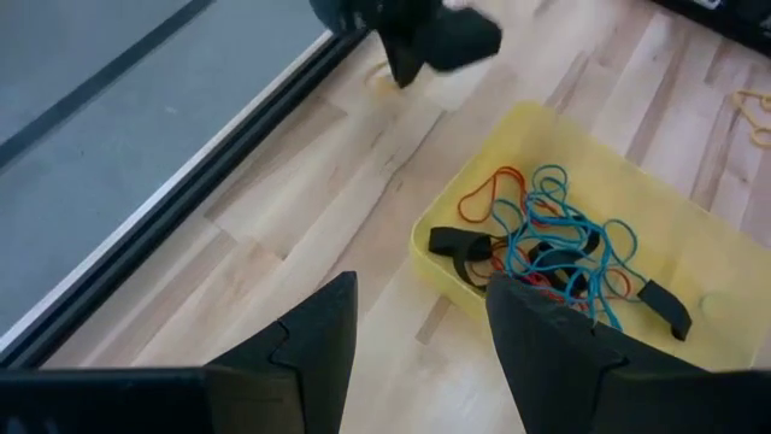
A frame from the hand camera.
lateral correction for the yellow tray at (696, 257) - Right
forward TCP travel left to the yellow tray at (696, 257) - 0.24 m
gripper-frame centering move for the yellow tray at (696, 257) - 0.29 m to the right and 0.11 m down
